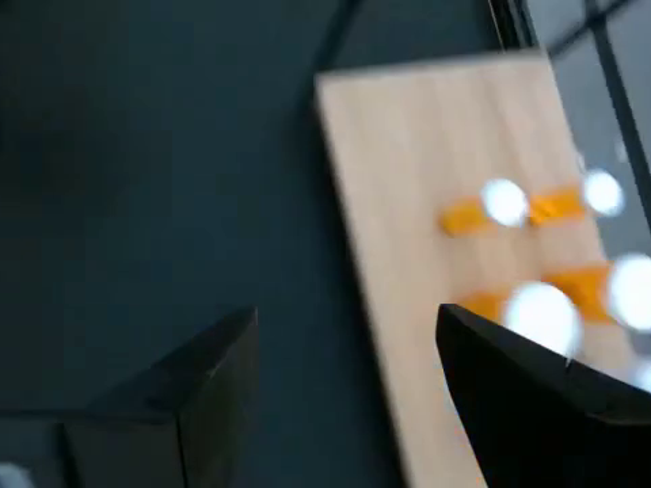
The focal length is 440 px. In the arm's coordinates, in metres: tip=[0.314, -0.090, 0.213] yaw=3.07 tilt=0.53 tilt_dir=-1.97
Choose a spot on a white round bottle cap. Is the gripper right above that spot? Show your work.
White round bottle cap: at (502, 195)
Going straight down, the gripper lands at: (263, 311)
Error right in the image ≈ 0.128 m
Error up in the image ≈ 0.068 m
Image right, in the arm's axes = (cos(yaw), sin(yaw)) = (cos(3.07), sin(3.07)) = (-0.997, 0.072)
Image up, in the arm's axes = (-sin(yaw), cos(yaw)) = (-0.072, -0.997)
Move = error right × image right + error up × image up = 0.128 × (-0.997, 0.072) + 0.068 × (-0.072, -0.997) = (-0.133, -0.059) m
Goal = tip + move = (0.314, -0.090) + (-0.133, -0.059) = (0.181, -0.149) m
Distance to move = √((-0.133)² + (-0.059)²) = 0.145 m
Lined up (within 0.02 m)? 0.145 ≥ 0.02, so no
